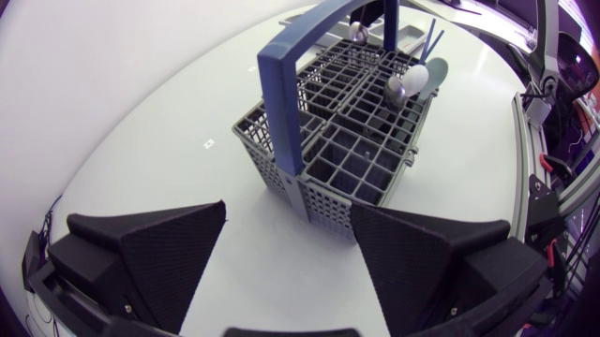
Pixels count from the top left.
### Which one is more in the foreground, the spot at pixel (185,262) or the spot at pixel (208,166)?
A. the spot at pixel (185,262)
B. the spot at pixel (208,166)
A

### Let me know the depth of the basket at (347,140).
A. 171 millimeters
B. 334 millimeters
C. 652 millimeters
A

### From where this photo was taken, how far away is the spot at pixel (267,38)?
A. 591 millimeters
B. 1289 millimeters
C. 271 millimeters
A

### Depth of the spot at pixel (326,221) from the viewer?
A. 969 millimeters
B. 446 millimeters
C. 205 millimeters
C

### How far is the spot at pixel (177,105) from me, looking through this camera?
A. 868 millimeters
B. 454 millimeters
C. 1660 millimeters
B

